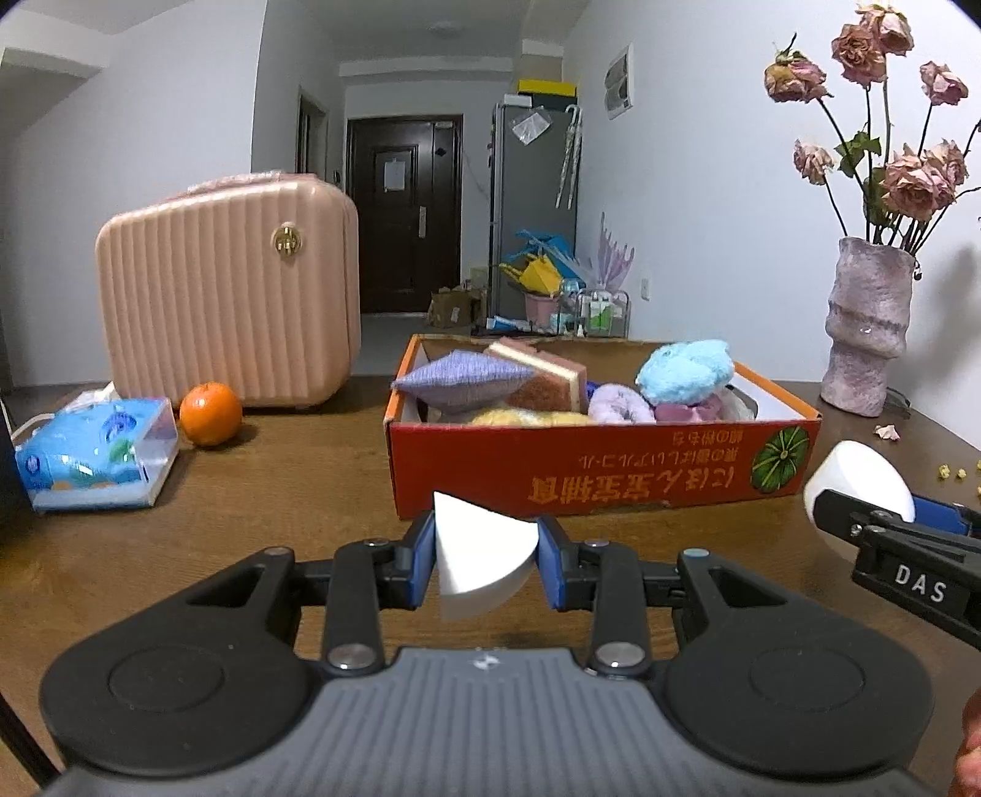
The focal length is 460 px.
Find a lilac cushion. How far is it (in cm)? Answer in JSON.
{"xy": [461, 380], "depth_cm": 30.8}
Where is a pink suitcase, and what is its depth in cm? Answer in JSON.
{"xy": [233, 281], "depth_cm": 38.9}
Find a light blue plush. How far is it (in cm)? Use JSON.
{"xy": [679, 372], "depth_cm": 35.0}
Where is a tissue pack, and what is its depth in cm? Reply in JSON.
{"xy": [110, 455], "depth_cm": 25.7}
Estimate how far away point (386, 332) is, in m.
4.03
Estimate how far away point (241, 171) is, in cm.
212.0
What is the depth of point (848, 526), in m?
0.14
